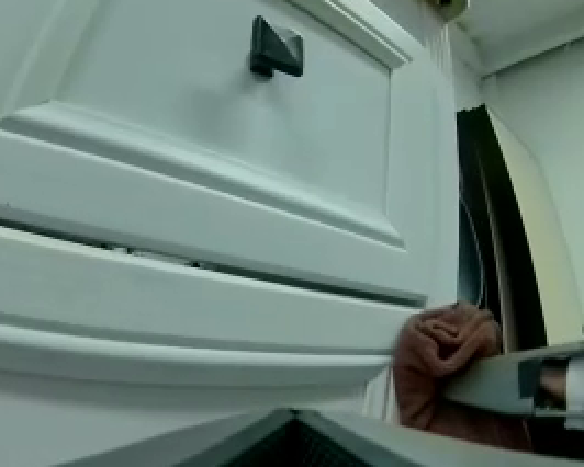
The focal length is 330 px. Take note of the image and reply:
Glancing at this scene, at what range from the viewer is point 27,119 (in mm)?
103

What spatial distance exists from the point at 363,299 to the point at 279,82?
0.456 ft

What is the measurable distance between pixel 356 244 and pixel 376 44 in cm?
15.7

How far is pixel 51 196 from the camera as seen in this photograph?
10.7 cm

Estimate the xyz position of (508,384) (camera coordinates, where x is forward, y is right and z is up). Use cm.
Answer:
(14.0, 10.9, -7.5)

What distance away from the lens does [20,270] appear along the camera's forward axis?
9.7 cm

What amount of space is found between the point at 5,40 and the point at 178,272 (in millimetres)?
123

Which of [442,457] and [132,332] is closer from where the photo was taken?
[442,457]

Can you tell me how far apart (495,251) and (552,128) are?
1.399 metres

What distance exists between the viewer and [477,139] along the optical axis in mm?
1799

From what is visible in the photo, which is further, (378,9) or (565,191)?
(565,191)

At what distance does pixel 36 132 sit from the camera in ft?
0.345

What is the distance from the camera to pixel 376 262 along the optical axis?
7.84 inches

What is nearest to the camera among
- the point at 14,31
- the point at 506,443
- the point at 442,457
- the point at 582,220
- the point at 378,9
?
the point at 442,457

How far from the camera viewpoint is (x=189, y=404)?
131mm

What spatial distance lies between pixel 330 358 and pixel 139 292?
0.345 ft

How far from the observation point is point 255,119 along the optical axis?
170mm

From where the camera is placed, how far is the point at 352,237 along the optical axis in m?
0.190

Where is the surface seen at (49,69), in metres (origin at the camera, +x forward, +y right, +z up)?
(0.110, -0.099, 0.069)

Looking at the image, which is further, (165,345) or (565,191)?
(565,191)

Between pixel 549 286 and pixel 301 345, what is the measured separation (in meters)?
1.934

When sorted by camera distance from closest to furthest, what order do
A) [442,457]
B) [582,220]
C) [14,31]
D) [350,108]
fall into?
[442,457]
[14,31]
[350,108]
[582,220]

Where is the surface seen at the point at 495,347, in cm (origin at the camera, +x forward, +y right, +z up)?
(17.7, 12.4, -6.9)
